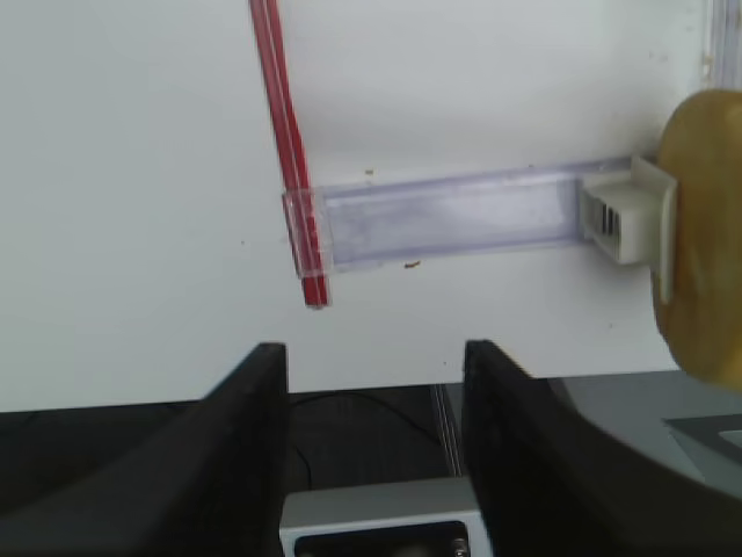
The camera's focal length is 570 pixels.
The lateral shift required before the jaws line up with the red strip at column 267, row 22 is 4.0 cm left.
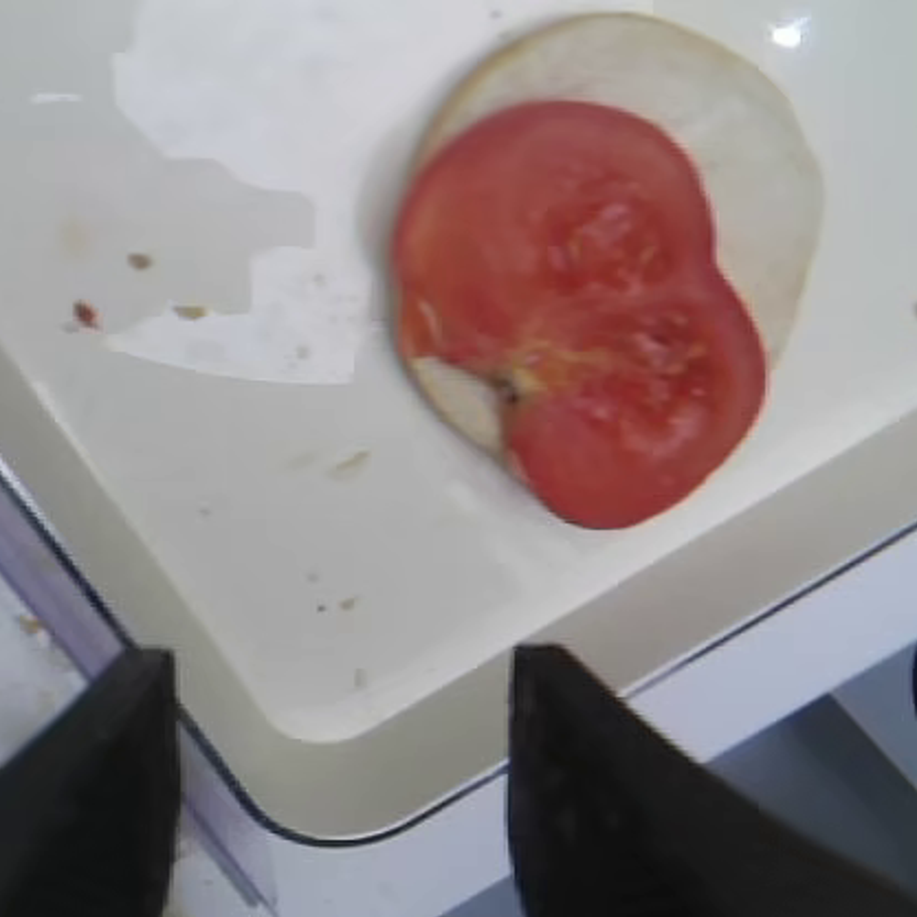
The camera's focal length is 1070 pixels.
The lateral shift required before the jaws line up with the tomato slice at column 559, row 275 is 4.2 cm right.
